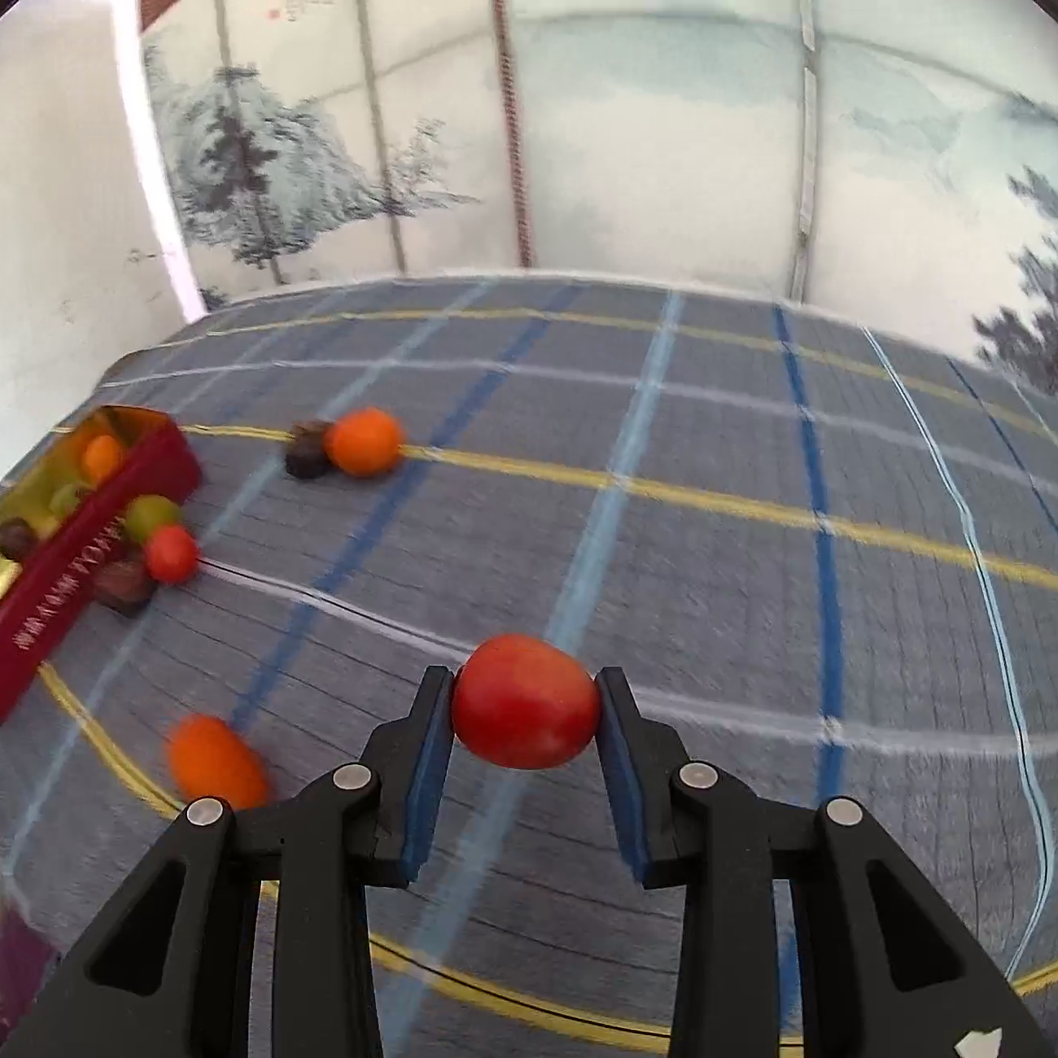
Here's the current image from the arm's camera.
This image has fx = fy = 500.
### which way does the red fruit located at <171, 553> move in the image to get to the orange fruit located at <212, 762>, up or down?
down

### The red fruit located at <171, 553> needs to end up where the green fruit located at <149, 512> is; how far left/right, up/down and forward/back should it go by the camera's axes? I need it in centimetres. Positive means right and down and forward.
-3.2, -2.3, 1.6

### Which side of the red fruit located at <171, 553> is the red tomato located at <524, 706> on in the image, left or right?
right

### Would the red tomato located at <524, 706> turn out too wide for fingers spreading to 2 cm? Answer yes or no.
Yes.

### Tell me which way the orange fruit located at <212, 762> should move sideways to be centred in the frame.
right

### If the green fruit located at <149, 512> were slid to the red tomato located at <524, 706>, which way would it move in the image, down or up?
down

### Which way, closer to the camera or farther from it, must the red fruit located at <171, 553> be carried to arrive at the red tomato located at <524, 706>?
closer

### From the camera's point of view, does the orange fruit located at <212, 762> need to move closer or farther to get to the green fruit located at <149, 512>?
farther

